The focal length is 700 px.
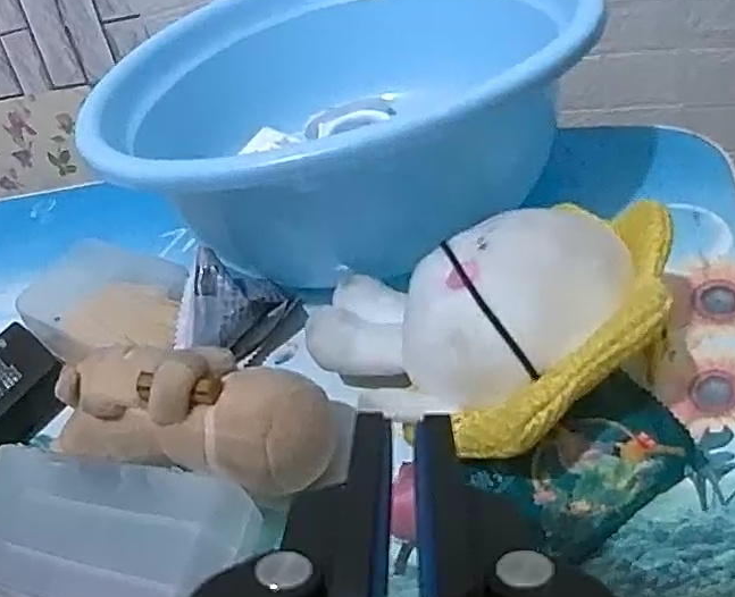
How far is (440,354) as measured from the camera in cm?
21.0

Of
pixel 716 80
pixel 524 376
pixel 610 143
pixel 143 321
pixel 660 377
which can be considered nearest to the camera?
pixel 524 376

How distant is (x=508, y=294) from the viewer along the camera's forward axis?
0.662 feet

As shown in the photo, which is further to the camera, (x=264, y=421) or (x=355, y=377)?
(x=355, y=377)

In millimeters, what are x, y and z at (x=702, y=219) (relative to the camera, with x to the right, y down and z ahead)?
(152, -34, 290)

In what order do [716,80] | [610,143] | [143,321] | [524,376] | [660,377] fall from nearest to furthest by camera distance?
[524,376] → [660,377] → [143,321] → [610,143] → [716,80]

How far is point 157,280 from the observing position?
0.318 metres

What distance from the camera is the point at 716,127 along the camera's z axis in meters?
0.782

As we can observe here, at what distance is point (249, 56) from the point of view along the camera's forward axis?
0.402m

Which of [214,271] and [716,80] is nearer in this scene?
[214,271]

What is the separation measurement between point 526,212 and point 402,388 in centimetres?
8.4

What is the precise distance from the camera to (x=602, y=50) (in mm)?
755

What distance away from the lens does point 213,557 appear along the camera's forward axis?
7.80 inches

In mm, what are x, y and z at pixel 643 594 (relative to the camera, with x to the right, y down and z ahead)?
(79, 88, 179)

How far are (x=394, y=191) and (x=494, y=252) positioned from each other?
5.9 cm

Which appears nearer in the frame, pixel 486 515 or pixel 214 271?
pixel 486 515

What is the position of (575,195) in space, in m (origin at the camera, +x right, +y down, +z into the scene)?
(0.101, -0.049, 0.325)

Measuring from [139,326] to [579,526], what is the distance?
20.8 cm

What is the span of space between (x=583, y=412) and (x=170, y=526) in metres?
0.137

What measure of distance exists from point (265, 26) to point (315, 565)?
383 millimetres

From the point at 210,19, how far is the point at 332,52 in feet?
0.258

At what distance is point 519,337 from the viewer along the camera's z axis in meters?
0.197

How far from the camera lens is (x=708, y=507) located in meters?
0.192
